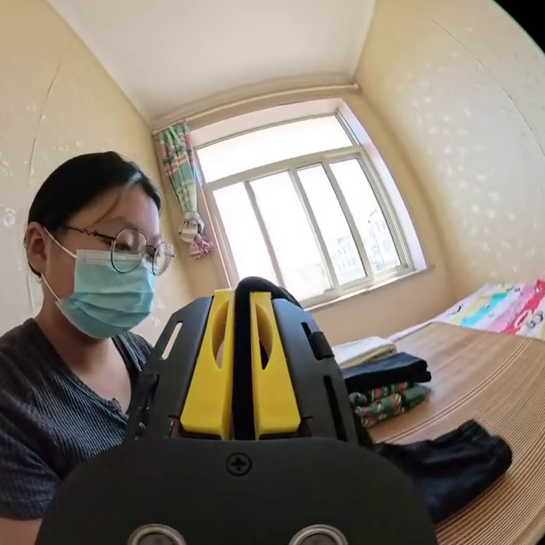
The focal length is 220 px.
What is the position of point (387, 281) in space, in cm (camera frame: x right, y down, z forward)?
(101.4, 5.5, 182.1)

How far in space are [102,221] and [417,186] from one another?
255.8cm

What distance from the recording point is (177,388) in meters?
0.060

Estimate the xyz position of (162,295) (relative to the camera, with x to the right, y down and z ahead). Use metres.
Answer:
(-0.729, 0.141, 1.333)

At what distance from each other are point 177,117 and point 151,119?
28.7 cm

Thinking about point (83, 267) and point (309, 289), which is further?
point (309, 289)

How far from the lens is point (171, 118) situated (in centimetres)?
190.2

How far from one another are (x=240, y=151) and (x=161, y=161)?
84.9 cm

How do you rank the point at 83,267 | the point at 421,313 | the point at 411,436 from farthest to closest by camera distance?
the point at 421,313 → the point at 411,436 → the point at 83,267

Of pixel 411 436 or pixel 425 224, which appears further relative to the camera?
pixel 425 224

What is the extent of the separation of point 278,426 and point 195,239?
1.903 meters

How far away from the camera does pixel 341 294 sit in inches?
75.26

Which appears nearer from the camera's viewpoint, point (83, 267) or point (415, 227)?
point (83, 267)

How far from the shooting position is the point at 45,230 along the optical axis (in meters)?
0.170

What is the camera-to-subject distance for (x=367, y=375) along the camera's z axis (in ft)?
2.250

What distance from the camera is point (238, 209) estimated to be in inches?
82.93

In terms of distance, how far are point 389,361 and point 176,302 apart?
139.5 centimetres

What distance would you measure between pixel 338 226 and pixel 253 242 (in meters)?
0.853

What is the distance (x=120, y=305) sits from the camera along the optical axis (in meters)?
0.218

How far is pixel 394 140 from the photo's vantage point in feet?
6.499

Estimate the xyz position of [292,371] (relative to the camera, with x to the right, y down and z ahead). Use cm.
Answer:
(0.8, 3.4, 7.2)

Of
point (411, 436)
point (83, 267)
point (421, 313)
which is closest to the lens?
point (83, 267)

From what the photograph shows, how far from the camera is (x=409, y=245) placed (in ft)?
6.590
